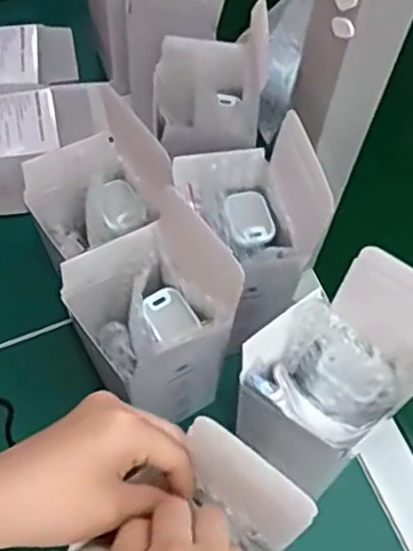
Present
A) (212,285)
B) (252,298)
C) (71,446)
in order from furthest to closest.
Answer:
1. (252,298)
2. (212,285)
3. (71,446)

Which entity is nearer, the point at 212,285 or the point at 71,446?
the point at 71,446

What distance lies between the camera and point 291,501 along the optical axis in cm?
32.2

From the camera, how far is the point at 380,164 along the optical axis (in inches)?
40.67

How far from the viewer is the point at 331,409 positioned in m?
0.435

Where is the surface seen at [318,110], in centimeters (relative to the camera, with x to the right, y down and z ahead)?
(6.5, -9.7, 41.3)

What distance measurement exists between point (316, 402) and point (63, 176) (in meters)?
0.220

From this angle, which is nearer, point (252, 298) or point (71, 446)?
point (71, 446)

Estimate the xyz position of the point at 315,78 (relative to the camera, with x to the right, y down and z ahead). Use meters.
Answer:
(0.062, -0.113, 0.403)

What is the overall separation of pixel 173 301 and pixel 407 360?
144 mm

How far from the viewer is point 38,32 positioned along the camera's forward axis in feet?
2.149

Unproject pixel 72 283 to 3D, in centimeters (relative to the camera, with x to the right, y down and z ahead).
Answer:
(-8.3, 0.5, 43.3)

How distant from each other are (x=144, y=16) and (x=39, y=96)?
0.117 metres

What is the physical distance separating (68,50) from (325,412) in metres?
0.441

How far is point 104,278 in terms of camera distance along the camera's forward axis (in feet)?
1.453

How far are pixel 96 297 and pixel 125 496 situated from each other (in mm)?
153

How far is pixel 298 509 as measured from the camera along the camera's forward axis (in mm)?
322

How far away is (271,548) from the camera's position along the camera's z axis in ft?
1.182

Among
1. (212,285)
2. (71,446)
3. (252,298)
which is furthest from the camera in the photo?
(252,298)

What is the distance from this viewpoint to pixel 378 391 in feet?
1.360

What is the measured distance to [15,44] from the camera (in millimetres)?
647

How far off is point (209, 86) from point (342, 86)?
13.7cm
